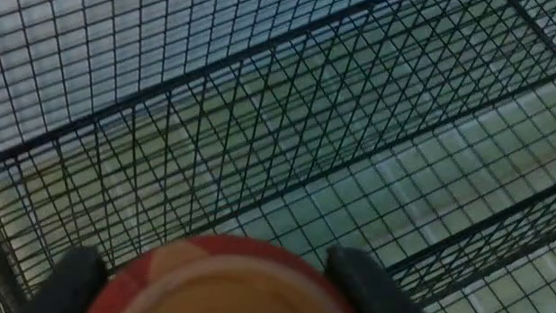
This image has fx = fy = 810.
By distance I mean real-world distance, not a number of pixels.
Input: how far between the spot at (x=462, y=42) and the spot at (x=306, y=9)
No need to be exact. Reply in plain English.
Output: Somewhere around 0.12 m.
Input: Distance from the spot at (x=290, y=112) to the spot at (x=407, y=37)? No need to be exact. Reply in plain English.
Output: Roughly 0.10 m.
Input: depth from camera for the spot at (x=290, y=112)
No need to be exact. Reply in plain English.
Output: It's about 0.49 m away.
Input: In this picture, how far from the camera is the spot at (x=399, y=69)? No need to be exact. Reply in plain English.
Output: That's 0.52 m.
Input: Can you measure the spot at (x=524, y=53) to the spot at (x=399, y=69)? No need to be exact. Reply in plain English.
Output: Best guess: 0.09 m.
